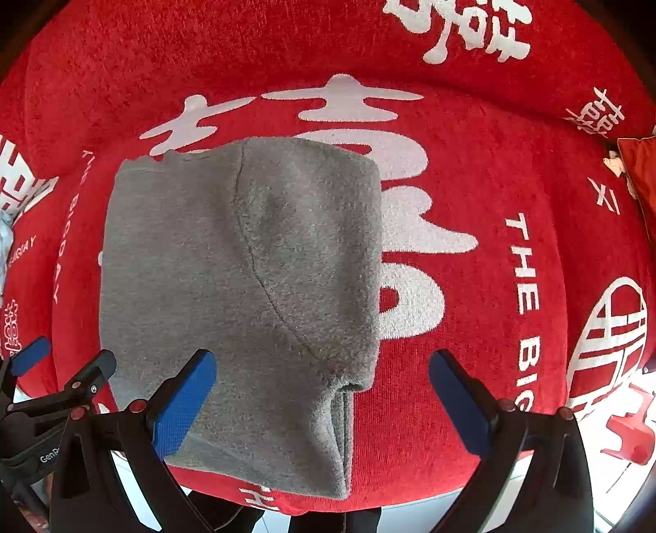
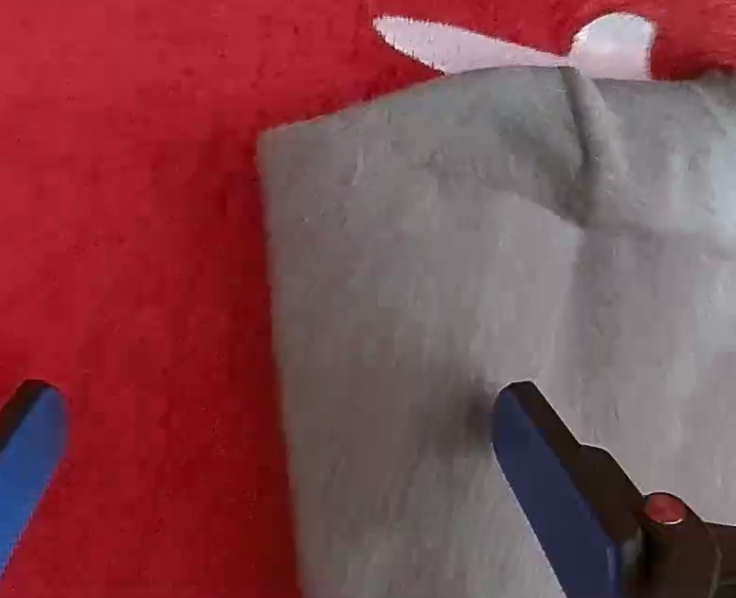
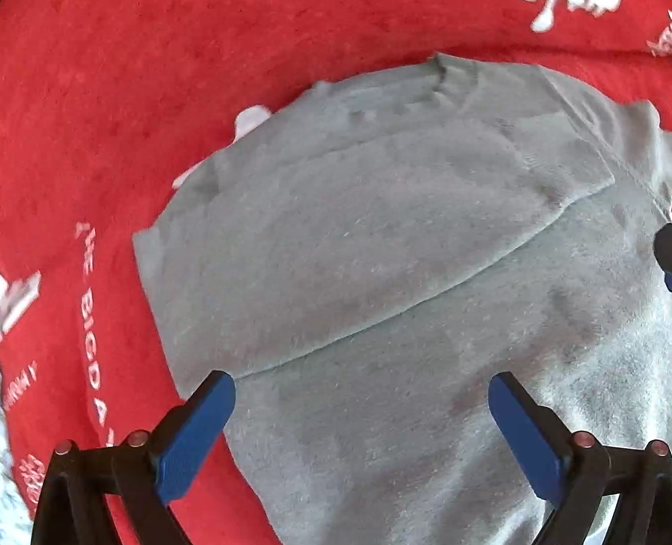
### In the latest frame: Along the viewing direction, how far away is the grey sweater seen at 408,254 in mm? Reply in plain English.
About 182 mm from the camera.

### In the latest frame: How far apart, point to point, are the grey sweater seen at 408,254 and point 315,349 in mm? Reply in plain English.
My estimate is 80 mm.

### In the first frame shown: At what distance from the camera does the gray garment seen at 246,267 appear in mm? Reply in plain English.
The depth is 144 mm.

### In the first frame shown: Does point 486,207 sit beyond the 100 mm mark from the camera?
yes

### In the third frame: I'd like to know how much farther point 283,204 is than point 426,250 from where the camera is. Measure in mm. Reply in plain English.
30 mm.

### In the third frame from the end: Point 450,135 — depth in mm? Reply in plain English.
The depth is 207 mm.

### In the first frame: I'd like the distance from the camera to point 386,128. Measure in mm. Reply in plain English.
Estimated at 210 mm.

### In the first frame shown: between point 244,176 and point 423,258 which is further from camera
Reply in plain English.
Point 423,258, by depth.

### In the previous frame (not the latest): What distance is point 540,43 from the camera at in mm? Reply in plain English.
Roughly 165 mm from the viewpoint.

